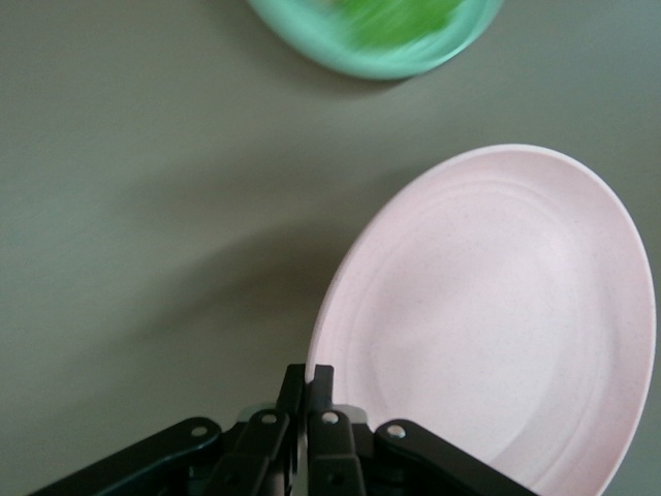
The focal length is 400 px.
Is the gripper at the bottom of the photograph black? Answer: Yes, the gripper is black.
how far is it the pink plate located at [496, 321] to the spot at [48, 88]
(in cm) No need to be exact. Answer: 26 cm
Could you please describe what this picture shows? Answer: A black robotic gripper grasps the edge of a pale pink plate above a grey surface, with part of a mint-green dish holding something bright green at the top.
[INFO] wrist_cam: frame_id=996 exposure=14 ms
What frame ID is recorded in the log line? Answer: The recorded frame ID is 996.
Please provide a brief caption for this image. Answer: Black gripper holding a pale pink plate
